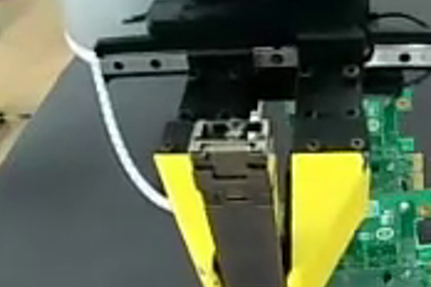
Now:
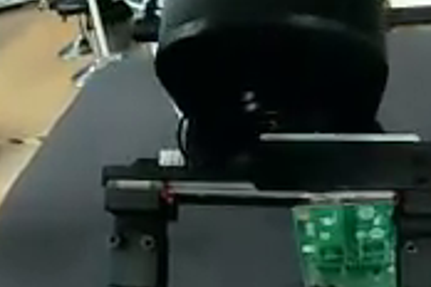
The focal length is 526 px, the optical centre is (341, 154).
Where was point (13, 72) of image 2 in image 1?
[20, 51]
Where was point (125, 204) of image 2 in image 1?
moved
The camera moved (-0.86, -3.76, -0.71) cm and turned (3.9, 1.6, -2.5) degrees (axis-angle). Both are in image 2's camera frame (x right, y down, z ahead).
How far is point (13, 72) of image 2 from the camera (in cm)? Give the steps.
Same point in image 1: (20, 51)
Lens distortion: too large to triangulate
Depth by eye ≈ 275.1 cm
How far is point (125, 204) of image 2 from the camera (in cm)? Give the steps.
Same point in image 1: it moved, so can't triangulate
Depth by eye ≈ 16.5 cm
